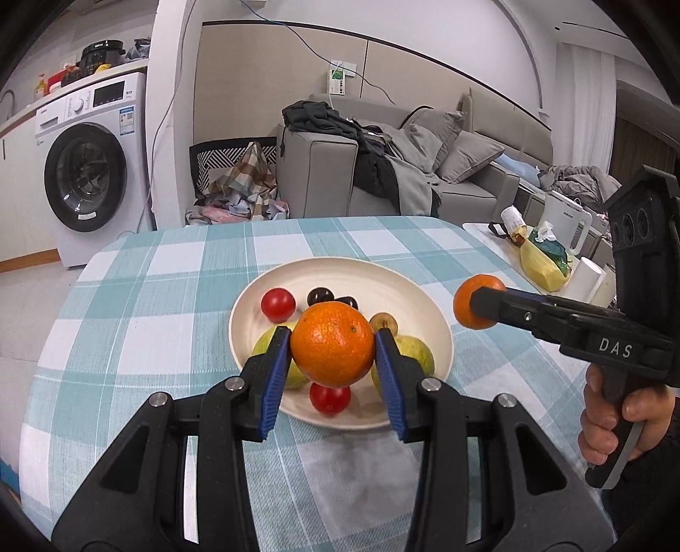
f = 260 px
Between pixel x=372, y=398 and pixel x=184, y=126, the one lying at greater depth is pixel x=184, y=126.
In camera coordinates, pixel x=294, y=349 has a depth of 10.7cm.
The Euclidean distance from pixel x=208, y=219 to pixel x=294, y=349 measures 119.4cm.
In the real scene, pixel x=377, y=265 and pixel x=284, y=43 are separated by 153.4cm, point to point.
Relative to pixel x=377, y=265, pixel x=208, y=219 is further back by 83.5cm.
The distance between the lens and pixel x=142, y=98 is 64.9cm.
In this image, the depth of pixel x=284, y=43 is roughly 107.5cm.
